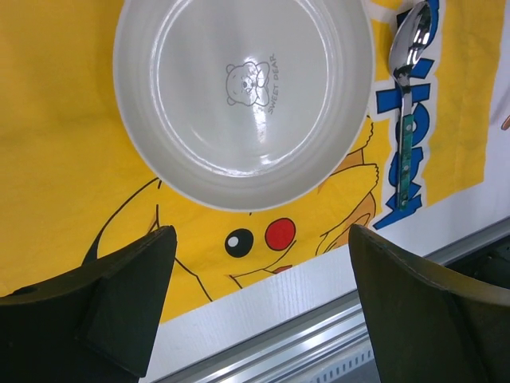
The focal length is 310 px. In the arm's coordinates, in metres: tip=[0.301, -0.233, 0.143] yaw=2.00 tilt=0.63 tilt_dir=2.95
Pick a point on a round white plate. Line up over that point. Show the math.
Round white plate: at (243, 95)
Spot straight below the gripper: (205, 167)
Error right in the image ≈ 0.035 m
Error up in the image ≈ 0.054 m
Image right, in the arm's axes = (cos(yaw), sin(yaw)) = (cos(2.00), sin(2.00)) = (-0.416, 0.909)
Image up, in the arm's axes = (-sin(yaw), cos(yaw)) = (-0.909, -0.416)
Move = error right × image right + error up × image up = 0.035 × (-0.416, 0.909) + 0.054 × (-0.909, -0.416) = (-0.064, 0.009) m
Target = tip + move = (0.301, -0.233) + (-0.064, 0.009) = (0.237, -0.224) m
Length of the move = √((-0.064)² + 0.009²) = 0.065 m
Lined up before the move (within 0.02 m)? 0.065 ≥ 0.02, so no
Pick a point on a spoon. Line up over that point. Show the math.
Spoon: at (413, 33)
Spot straight below the gripper: (205, 167)
Error right in the image ≈ 0.180 m
Error up in the image ≈ 0.101 m
Image right, in the arm's axes = (cos(yaw), sin(yaw)) = (cos(2.00), sin(2.00)) = (-0.416, 0.909)
Image up, in the arm's axes = (-sin(yaw), cos(yaw)) = (-0.909, -0.416)
Move = error right × image right + error up × image up = 0.180 × (-0.416, 0.909) + 0.101 × (-0.909, -0.416) = (-0.167, 0.122) m
Target = tip + move = (0.301, -0.233) + (-0.167, 0.122) = (0.134, -0.111) m
Length of the move = √((-0.167)² + 0.122²) = 0.207 m
Lined up before the move (within 0.02 m)? 0.207 ≥ 0.02, so no
